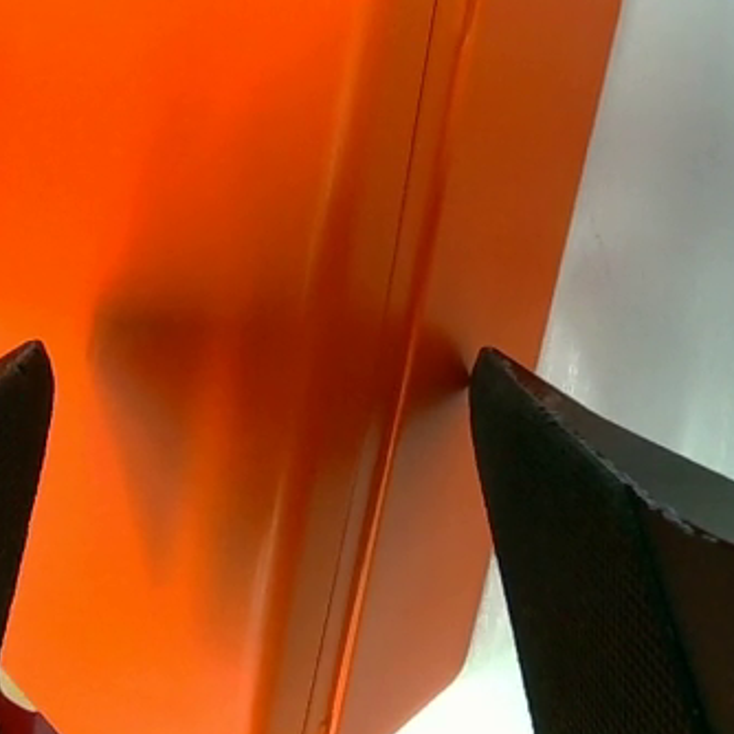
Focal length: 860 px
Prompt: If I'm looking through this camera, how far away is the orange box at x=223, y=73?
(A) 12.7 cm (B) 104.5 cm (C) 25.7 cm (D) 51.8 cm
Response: A

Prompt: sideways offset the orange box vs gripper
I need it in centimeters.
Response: left by 0.5 cm

